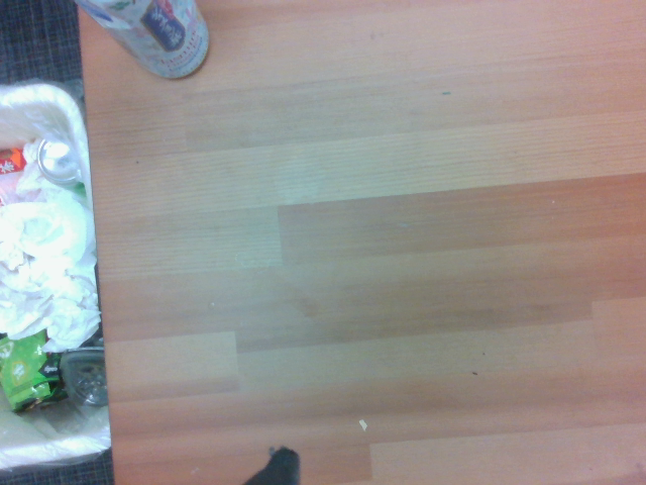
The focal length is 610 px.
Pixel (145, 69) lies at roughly 45.0 centimeters from the camera.
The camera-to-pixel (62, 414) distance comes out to 69.9 centimeters.
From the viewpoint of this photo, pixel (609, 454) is 43.6 centimeters away.
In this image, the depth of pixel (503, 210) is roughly 44.3 centimeters.
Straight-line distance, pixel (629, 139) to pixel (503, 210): 10.3 centimeters.
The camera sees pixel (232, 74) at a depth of 44.9 centimeters.
